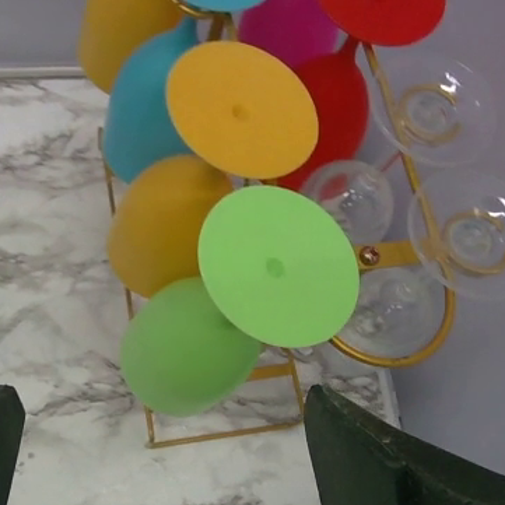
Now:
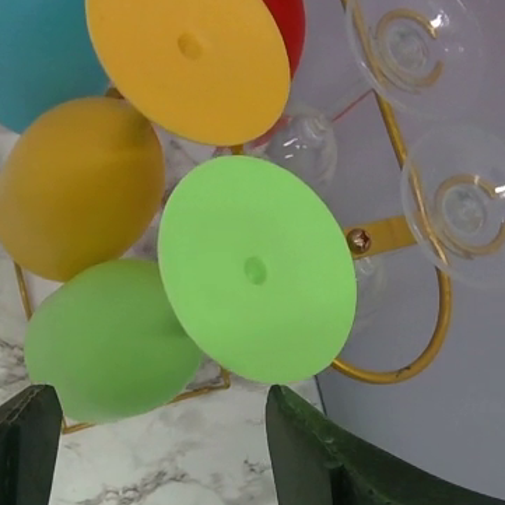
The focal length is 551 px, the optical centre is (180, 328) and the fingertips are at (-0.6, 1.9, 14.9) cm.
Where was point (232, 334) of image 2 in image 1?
[255, 311]
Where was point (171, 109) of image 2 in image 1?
[223, 154]
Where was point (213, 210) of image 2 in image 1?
[244, 223]
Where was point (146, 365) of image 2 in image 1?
[206, 355]
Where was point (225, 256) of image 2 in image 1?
[251, 257]
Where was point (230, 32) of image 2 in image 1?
[272, 103]
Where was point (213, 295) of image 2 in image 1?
[238, 280]
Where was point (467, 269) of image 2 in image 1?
[472, 285]
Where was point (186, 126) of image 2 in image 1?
[231, 165]
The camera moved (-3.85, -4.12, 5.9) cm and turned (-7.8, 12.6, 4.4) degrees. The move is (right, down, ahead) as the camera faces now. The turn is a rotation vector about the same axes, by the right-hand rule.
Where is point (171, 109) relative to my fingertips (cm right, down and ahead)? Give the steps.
In image 1: (223, 154)
Lens distortion: small
Corrected for the turn = (223, 154) rotated by (7.8, -12.6, -4.4) degrees = (83, 67)
Parallax in x = 83 − 171 = -88 px
Pixels from centre = 83 − 180 = -97 px
Depth = (focal length × move right − pixels from centre × move ahead) ÷ parallax = (551 × (-3.85) − (-97) × 5.9) ÷ (-88) = (-2121.35 − (-572.3)) ÷ (-88) = -1549.05 ÷ (-88) = 17.6 cm
Right of the camera = (x − centre x) × depth ÷ focal length = (171 − 180) × 17.6 ÷ 551 = -0.3 cm
Down from the camera = (y − centre y) × depth ÷ focal length = (109 − 328) × 17.6 ÷ 551 = -7.0 cm
Offset = (right, down, depth) − fingertips = (-0.3, -7.0, 17.6) − (-0.6, 1.9, 14.9) = (0.3, -8.9, 2.7) cm
If I closed now, would that point be between the fingertips? no
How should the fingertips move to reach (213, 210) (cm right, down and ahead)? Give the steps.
In image 1: (244, 223)
Lens distortion: small
Corrected for the turn = (244, 223) rotated by (7.8, -12.6, -4.4) degrees = (111, 142)
Parallax in x = 111 − 213 = -102 px
Pixels from centre = 111 − 180 = -69 px
Depth = (focal length × move right − pixels from centre × move ahead) ÷ parallax = (551 × (-3.85) − (-69) × 5.9) ÷ (-102) = (-2121.35 − (-407.1)) ÷ (-102) = -1714.25 ÷ (-102) = 16.8 cm
Right of the camera = (x − centre x) × depth ÷ focal length = (213 − 180) × 16.8 ÷ 551 = 1.0 cm
Down from the camera = (y − centre y) × depth ÷ focal length = (210 − 328) × 16.8 ÷ 551 = -3.6 cm
Offset = (right, down, depth) − fingertips = (1.0, -3.6, 16.8) − (-0.6, 1.9, 14.9) = (1.6, -5.5, 1.9) cm
If I closed now, would that point be between the fingertips? no
